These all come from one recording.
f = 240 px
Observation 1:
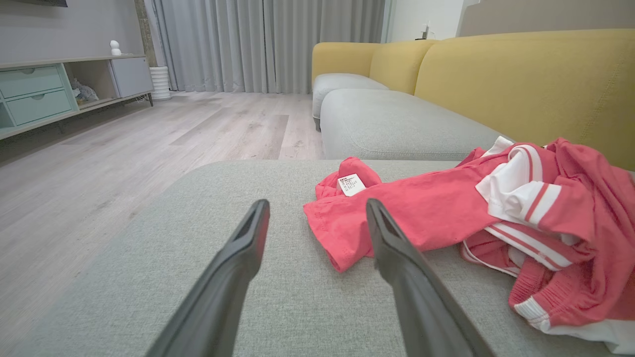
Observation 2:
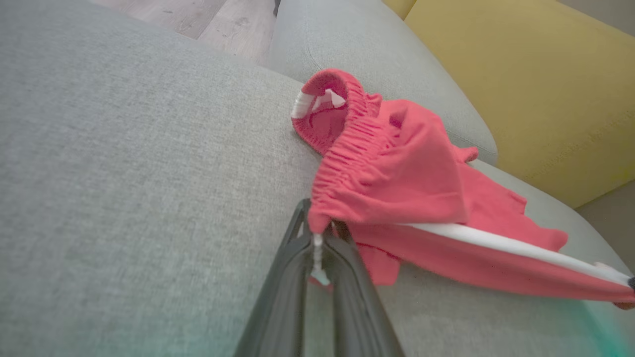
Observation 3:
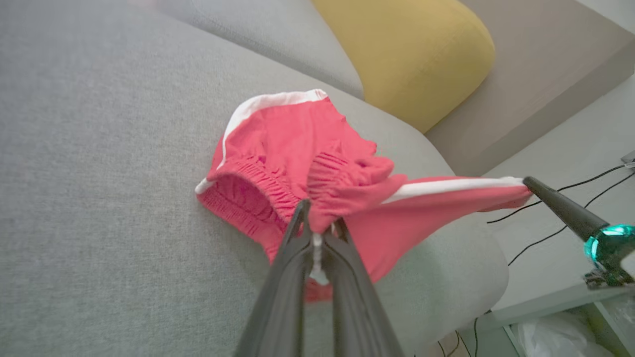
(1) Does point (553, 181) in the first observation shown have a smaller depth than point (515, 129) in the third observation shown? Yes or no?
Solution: yes
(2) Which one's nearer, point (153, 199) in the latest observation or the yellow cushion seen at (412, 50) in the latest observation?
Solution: point (153, 199) in the latest observation
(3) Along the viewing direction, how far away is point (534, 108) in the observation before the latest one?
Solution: 59 cm
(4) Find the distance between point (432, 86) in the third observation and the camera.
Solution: 74 cm
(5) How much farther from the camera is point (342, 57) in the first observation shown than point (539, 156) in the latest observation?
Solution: 188 cm
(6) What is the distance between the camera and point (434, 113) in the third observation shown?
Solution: 87 cm
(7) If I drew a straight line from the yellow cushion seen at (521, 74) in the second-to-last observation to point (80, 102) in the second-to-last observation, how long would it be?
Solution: 90 cm
